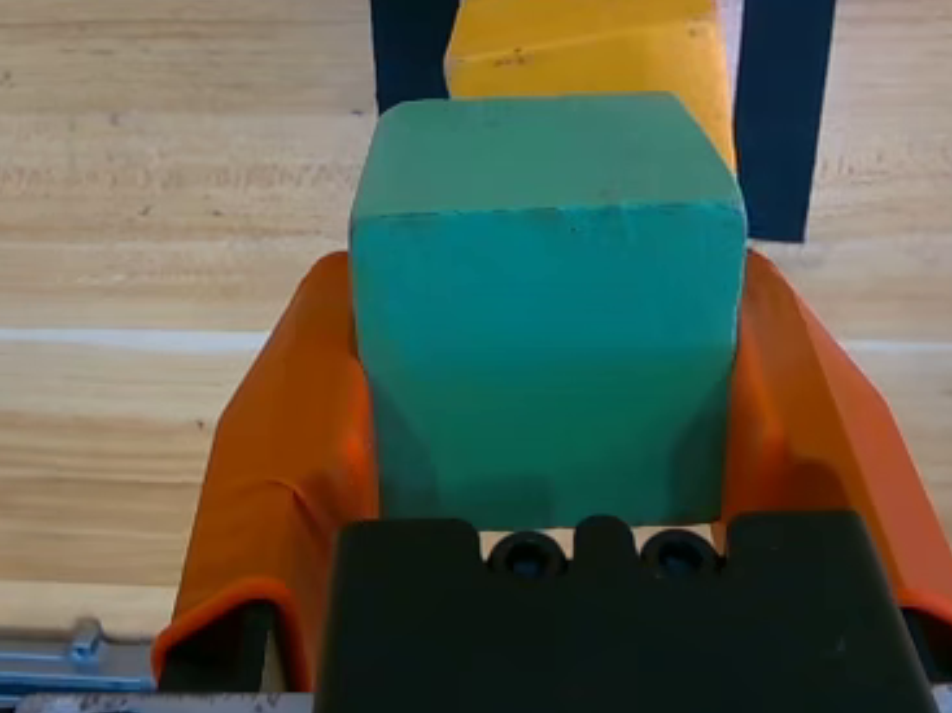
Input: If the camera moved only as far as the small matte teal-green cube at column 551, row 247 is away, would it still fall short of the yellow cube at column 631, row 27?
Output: Yes
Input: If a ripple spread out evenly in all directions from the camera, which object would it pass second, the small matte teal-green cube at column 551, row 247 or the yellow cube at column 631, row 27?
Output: The yellow cube
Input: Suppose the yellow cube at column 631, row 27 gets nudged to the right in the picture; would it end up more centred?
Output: No
